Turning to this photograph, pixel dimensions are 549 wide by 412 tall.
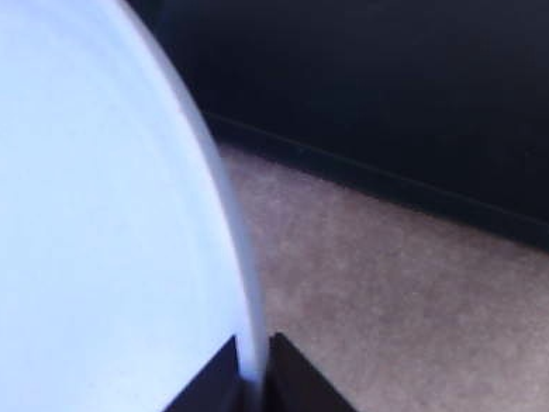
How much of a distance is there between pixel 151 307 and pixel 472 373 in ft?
0.544

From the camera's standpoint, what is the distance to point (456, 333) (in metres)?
0.261

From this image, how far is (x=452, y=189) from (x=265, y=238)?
8.5cm

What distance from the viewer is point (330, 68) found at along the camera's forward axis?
11.45 inches

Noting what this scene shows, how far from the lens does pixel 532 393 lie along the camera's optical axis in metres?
0.249

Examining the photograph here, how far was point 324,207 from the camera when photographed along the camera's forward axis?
28.6 cm

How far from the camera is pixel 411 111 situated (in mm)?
276

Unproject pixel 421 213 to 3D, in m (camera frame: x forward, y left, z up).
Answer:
(0.272, -0.063, -0.003)

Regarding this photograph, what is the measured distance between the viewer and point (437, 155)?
27.1 centimetres

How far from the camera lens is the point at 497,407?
0.252m

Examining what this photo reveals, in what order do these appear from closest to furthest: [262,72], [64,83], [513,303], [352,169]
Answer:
[64,83]
[513,303]
[352,169]
[262,72]

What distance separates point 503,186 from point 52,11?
7.56 inches

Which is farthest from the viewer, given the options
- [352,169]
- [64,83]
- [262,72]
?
[262,72]

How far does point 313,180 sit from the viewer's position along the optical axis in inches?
11.43

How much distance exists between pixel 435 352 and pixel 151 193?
0.562 feet

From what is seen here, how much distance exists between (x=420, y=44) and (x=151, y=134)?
0.183 m

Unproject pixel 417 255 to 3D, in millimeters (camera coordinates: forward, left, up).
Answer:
(271, -60, -21)

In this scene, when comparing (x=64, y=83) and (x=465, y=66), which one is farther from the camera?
(x=465, y=66)

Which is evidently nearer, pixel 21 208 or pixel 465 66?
pixel 21 208

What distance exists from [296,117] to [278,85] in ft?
0.062

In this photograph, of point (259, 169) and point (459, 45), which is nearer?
point (459, 45)

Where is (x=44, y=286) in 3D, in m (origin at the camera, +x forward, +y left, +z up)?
(0.156, 0.057, -0.020)

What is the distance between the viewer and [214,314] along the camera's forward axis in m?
0.127
